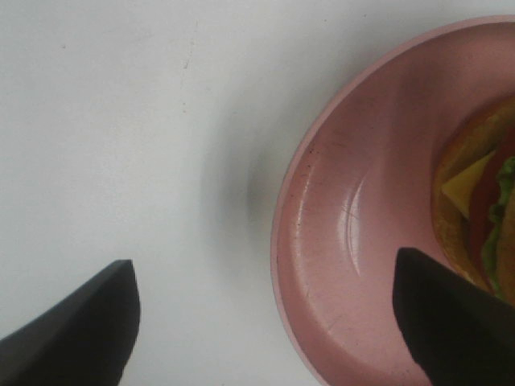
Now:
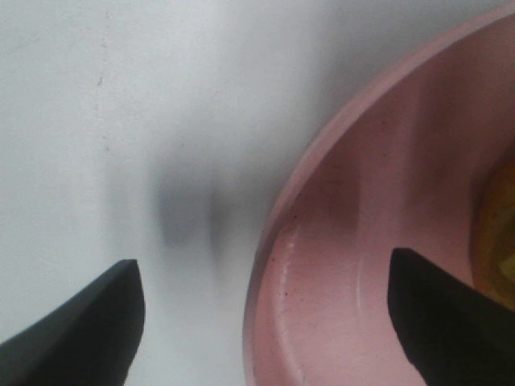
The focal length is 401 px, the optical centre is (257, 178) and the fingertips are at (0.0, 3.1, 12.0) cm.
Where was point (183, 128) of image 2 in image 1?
[237, 101]
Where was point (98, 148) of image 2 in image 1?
[179, 111]
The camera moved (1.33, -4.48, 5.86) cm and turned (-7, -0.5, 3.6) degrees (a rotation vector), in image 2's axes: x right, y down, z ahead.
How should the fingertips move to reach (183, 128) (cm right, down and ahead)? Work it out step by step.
Same point in image 1: (237, 101)
Lens distortion: small
With the camera's turn undone = (237, 101) rotated by (7, 0.5, -3.6) degrees = (233, 50)
Parallax in y = 50 - 128 = -78 px
Pixels from centre = 50 - 178 = -128 px
Depth = (focal length × move down - pixels from centre × move ahead) / parallax = (401 × (-4.48) - (-128) × 5.86) / (-78) = (-1796.48 - (-750.08)) / (-78) = -1046.4 / (-78) = 13.4 cm
Right of the camera = (x - centre x) × depth / focal length = (183 - 257) × 13.4 / 401 = -2.5 cm
Down from the camera = (y - centre y) × depth / focal length = (128 - 178) × 13.4 / 401 = -1.7 cm
Offset = (right, down, depth) - fingertips = (-2.5, -1.7, 13.4) - (0.0, 3.1, 12.0) = (-2.5, -4.8, 1.4) cm
Would the fingertips close on that exact spot? no
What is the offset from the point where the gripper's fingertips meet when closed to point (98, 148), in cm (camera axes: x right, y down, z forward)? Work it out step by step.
Same point in image 1: (179, 111)
Lens distortion: small
With the camera's turn undone = (179, 111) rotated by (7, 0.5, -3.6) degrees = (175, 65)
Parallax in y = 65 - 148 = -83 px
Pixels from centre = 65 - 178 = -113 px
Depth = (focal length × move down - pixels from centre × move ahead) / parallax = (401 × (-4.48) - (-113) × 5.86) / (-83) = (-1796.48 - (-662.18)) / (-83) = -1134.3 / (-83) = 13.7 cm
Right of the camera = (x - centre x) × depth / focal length = (98 - 257) × 13.7 / 401 = -5.4 cm
Down from the camera = (y - centre y) × depth / focal length = (148 - 178) × 13.7 / 401 = -1.0 cm
Offset = (right, down, depth) - fingertips = (-5.4, -1.0, 13.7) - (0.0, 3.1, 12.0) = (-5.4, -4.1, 1.7) cm
Would the fingertips close on that exact spot? no
